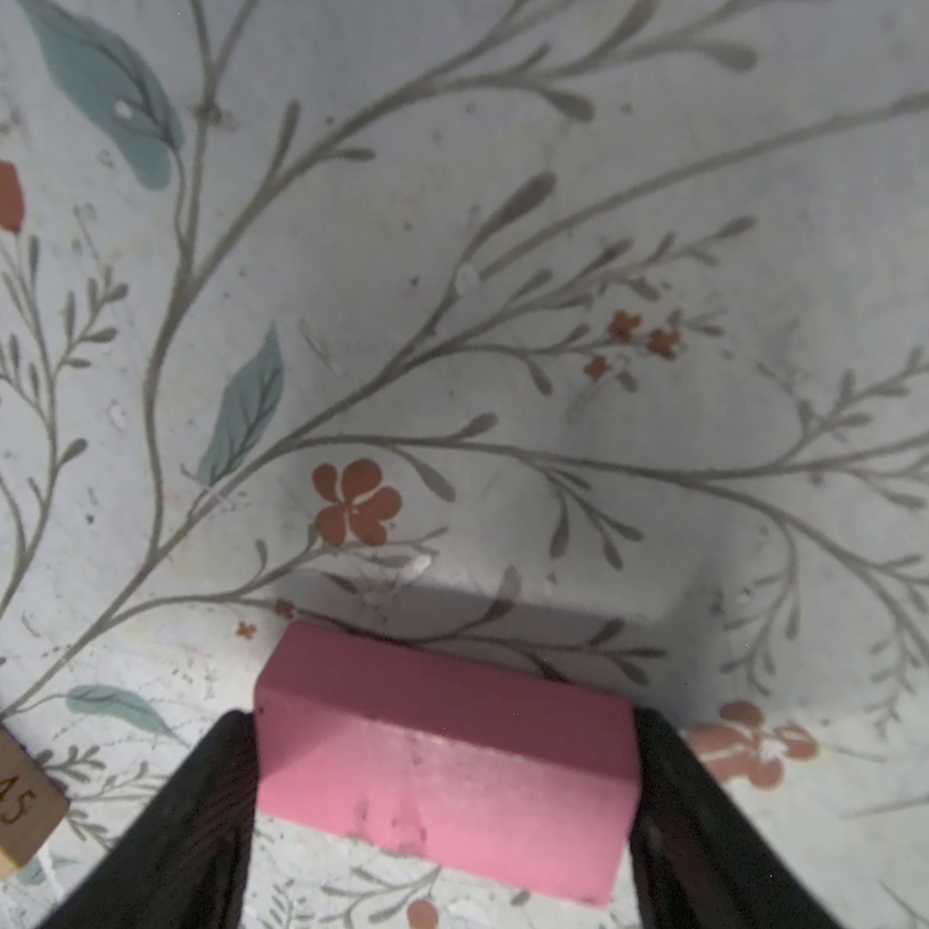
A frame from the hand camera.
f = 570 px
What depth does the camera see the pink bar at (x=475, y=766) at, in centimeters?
Around 8.6 centimeters.
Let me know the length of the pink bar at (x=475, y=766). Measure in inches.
I'd put the pink bar at (x=475, y=766) at 2.3 inches.
